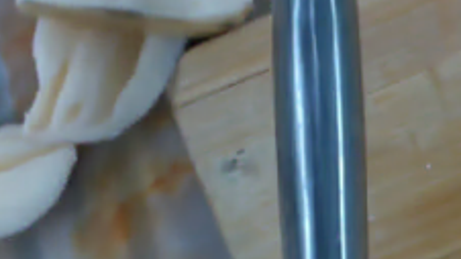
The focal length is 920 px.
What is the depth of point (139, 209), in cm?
32.8
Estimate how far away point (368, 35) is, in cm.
30.8
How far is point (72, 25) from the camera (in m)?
0.293
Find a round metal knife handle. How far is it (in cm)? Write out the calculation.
Position in the image: (315, 21)
Endpoints: (278, 147), (364, 144)
Apparent size = √((364 - 278)² + (147 - 144)²) = 86 px
Physical size ≈ 1.5 cm
Distance = focal length × physical size / apparent size = 920 × 1.5 / 86 = 16.0 cm
